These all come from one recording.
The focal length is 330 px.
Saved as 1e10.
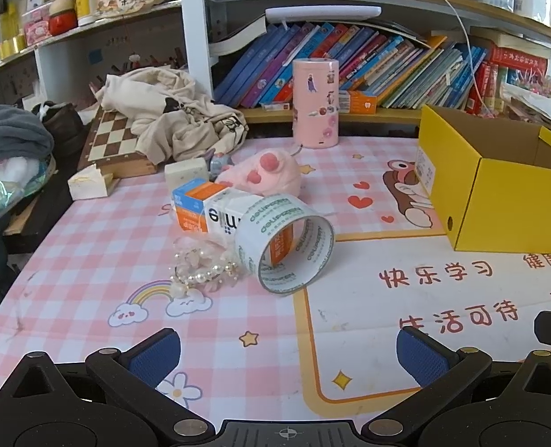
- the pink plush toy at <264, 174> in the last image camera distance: 38.9 cm
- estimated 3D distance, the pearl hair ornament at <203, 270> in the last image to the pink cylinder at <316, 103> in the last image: 36.7 cm
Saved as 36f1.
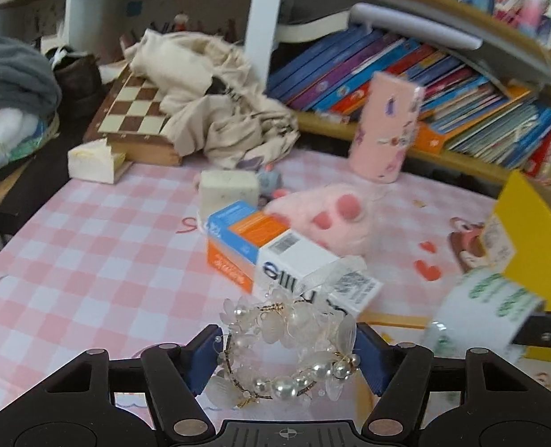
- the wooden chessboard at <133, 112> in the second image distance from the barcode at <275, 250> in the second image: 32.3 cm
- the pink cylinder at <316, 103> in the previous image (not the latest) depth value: 55.1 cm
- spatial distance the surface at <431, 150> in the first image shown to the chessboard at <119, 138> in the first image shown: 51.0 cm
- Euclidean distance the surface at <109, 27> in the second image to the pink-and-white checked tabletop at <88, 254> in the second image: 66.1 cm
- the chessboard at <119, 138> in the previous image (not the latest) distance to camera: 53.7 cm
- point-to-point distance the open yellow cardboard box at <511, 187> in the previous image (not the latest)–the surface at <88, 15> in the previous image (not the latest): 78.8 cm
